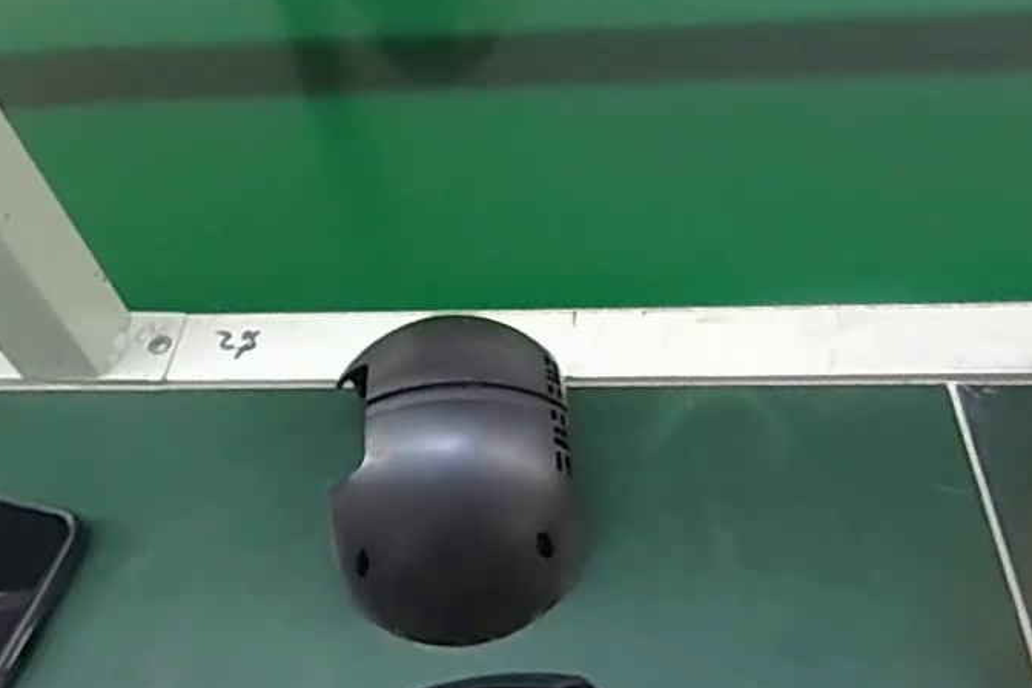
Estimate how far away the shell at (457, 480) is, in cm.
34.8
